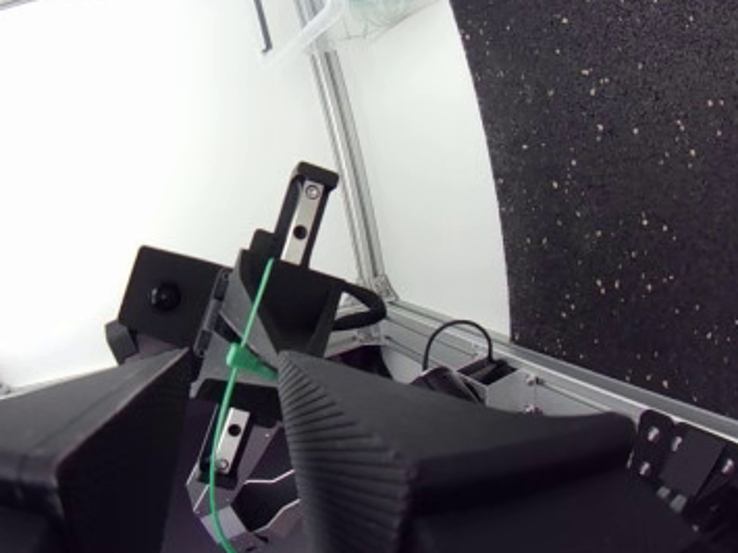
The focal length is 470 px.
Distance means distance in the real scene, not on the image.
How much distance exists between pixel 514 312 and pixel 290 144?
0.490 meters

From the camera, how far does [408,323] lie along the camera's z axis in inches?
30.36

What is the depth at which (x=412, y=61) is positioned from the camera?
60.7 cm

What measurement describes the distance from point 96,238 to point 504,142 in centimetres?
63.0

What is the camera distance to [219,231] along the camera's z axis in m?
0.774

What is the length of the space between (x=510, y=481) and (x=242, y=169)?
2.607 feet

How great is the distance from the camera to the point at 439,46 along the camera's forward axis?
0.546 metres

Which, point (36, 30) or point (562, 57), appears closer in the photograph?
point (562, 57)

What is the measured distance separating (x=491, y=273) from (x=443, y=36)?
11.80 inches

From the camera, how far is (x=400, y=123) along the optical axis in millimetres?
689

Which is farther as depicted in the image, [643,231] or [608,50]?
[643,231]

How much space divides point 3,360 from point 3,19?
61.7cm

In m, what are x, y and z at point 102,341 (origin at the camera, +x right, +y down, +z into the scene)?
(-0.444, 0.121, 0.706)

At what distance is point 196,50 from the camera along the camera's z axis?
70.9cm

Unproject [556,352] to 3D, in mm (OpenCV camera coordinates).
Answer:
(220, 88, 512)

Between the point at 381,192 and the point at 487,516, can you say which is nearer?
the point at 487,516

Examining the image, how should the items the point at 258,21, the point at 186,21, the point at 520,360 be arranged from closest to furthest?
1. the point at 520,360
2. the point at 258,21
3. the point at 186,21

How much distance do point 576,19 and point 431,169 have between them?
13.01 inches

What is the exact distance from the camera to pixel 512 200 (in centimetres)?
51.8

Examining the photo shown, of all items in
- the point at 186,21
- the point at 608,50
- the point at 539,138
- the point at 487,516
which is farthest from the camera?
the point at 186,21

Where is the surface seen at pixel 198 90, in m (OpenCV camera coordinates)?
(-0.280, -0.319, 0.722)

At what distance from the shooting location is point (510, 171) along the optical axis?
504 millimetres

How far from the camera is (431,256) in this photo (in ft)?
2.355
